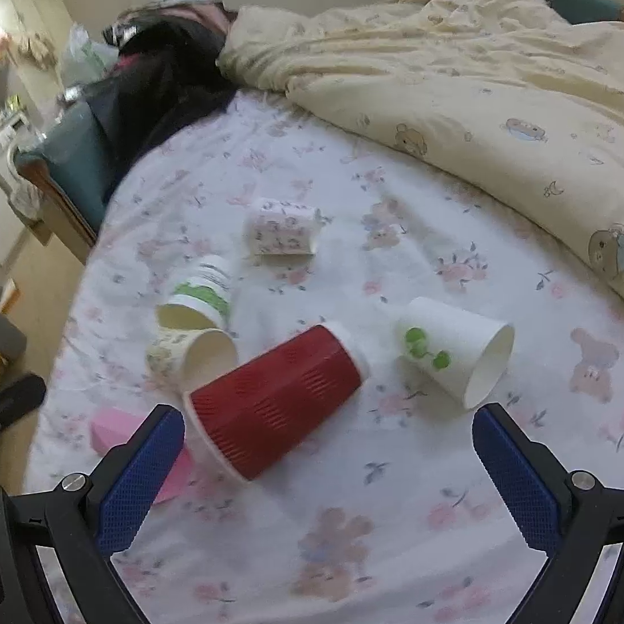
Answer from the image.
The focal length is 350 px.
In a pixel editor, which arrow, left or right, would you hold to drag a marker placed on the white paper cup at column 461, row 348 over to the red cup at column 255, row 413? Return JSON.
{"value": "left"}
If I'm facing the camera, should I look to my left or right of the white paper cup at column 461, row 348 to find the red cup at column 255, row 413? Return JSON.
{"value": "right"}
